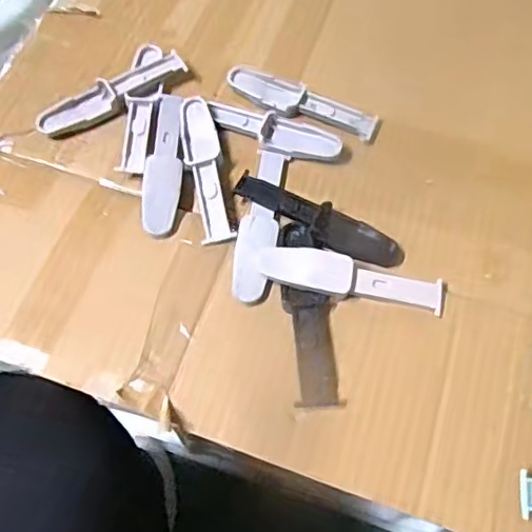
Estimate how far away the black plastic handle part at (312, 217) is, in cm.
35.2
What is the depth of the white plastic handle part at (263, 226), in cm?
34.8
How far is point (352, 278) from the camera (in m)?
0.322
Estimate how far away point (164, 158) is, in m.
0.364
